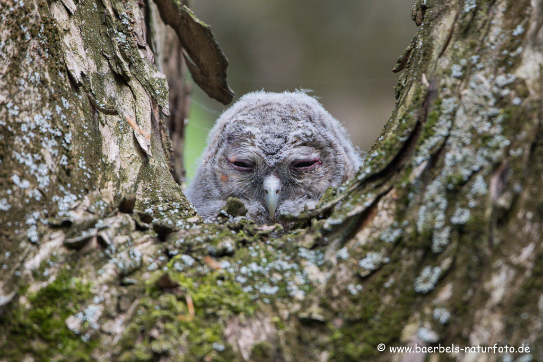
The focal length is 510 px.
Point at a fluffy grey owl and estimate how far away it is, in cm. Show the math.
Location: (272, 156)
Endpoints: (191, 182), (344, 133)
Size in pixels = √((344 − 191)² + (182 − 133)²) = 161 px
Physical size ≈ 8.5 cm
Depth = focal length × physical size / size in pixels = 510 × 8.5 / 161 = 26.9 cm
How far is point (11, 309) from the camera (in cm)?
13.2
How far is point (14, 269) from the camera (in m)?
0.136
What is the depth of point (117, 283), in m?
0.138
